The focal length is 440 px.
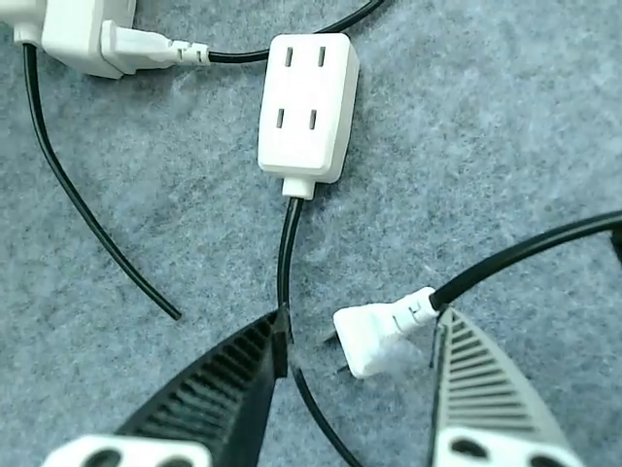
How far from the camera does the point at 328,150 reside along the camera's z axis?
0.167m

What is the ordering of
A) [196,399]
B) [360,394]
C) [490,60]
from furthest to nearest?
[360,394], [490,60], [196,399]

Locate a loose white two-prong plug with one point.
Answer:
(374, 336)

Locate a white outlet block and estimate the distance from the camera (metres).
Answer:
[306,102], 0.167 metres

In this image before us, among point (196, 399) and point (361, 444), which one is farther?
point (361, 444)

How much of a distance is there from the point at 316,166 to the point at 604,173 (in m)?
0.104

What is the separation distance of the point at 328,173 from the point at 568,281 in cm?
9.6

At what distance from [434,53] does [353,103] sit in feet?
0.114

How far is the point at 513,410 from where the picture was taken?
8.2 centimetres

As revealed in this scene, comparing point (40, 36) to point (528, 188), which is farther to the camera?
point (40, 36)

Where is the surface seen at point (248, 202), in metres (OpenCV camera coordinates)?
(-0.028, -0.014, 0.192)

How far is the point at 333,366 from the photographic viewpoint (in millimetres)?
185

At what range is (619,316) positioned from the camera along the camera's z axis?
0.158 m

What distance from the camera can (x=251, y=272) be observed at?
0.195m

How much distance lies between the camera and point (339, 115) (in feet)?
0.544

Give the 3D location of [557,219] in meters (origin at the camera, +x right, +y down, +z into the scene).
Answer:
(0.091, -0.005, 0.163)

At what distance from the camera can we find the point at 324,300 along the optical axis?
0.183m

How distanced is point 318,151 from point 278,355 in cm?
8.2

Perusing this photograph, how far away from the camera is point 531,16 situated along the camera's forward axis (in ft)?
0.519
